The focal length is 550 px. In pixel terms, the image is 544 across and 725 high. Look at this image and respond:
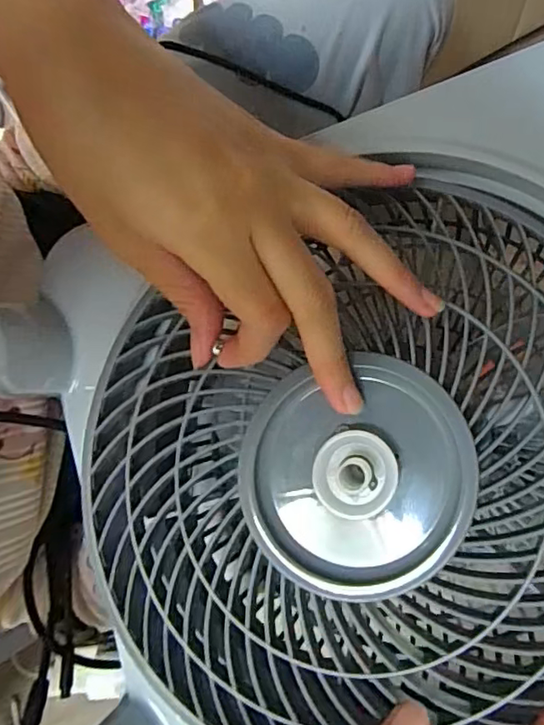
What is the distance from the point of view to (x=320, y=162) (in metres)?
0.224

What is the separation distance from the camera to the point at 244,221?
18.4 cm

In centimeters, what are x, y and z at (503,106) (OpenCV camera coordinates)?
(10.9, -11.9, 22.0)

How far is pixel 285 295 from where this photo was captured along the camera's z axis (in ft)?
0.649

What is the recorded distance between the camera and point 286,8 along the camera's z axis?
0.365 m

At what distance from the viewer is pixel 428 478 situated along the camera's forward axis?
21.6 cm

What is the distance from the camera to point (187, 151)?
18.2cm

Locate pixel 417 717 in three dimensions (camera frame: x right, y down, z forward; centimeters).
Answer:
(6.2, 13.4, 21.5)

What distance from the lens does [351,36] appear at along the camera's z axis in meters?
0.361

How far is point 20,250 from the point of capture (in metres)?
0.375

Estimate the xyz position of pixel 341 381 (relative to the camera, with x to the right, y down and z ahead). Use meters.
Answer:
(0.033, 0.005, 0.217)

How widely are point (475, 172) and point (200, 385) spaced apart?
6.24 inches

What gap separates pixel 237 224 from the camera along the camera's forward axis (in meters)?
0.184
